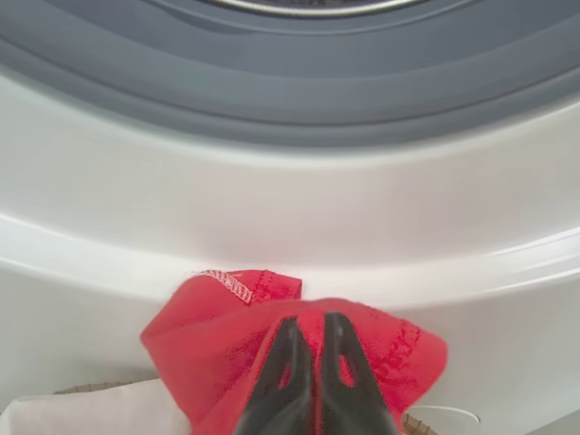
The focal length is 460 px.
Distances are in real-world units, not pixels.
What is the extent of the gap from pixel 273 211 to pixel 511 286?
0.372 ft

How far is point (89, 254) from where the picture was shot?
0.228m

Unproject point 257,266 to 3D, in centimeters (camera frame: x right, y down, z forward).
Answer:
(-1.6, 2.5, 22.9)

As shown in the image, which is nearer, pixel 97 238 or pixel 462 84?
pixel 462 84

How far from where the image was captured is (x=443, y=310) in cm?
21.4

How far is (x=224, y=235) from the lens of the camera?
222mm

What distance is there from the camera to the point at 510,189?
179mm

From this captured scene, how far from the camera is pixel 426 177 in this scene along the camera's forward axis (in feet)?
0.600

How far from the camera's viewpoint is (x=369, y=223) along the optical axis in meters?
0.206

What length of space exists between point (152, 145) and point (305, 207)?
6.8 cm

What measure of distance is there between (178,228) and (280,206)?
0.050 m

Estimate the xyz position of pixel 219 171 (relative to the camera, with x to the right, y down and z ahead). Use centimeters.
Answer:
(-2.9, -1.9, 20.1)

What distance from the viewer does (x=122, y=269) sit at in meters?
0.233

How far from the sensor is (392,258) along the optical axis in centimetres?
21.7

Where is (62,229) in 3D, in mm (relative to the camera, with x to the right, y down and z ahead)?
(-106, 6, 222)

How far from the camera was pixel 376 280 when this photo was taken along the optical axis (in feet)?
0.726

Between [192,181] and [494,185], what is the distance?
12.5cm

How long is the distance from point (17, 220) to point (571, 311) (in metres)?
0.260

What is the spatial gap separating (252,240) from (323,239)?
34mm
